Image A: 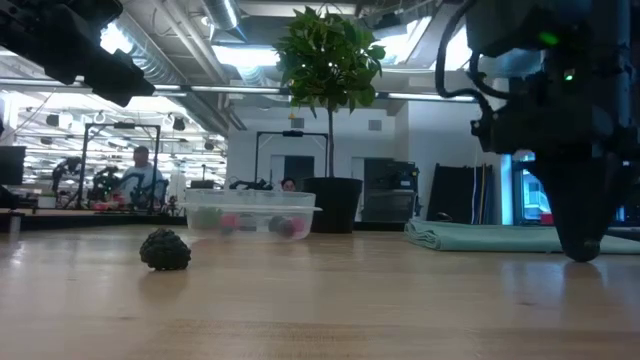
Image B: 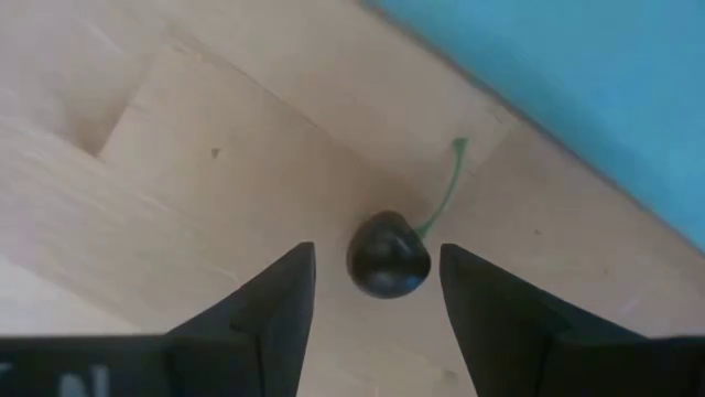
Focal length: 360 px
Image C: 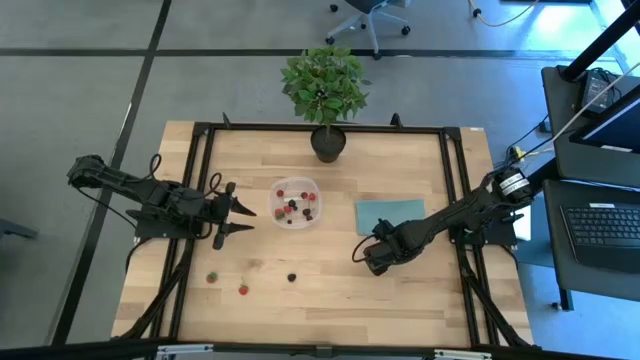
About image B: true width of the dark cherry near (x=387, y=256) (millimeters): 24
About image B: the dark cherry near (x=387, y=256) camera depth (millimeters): 106
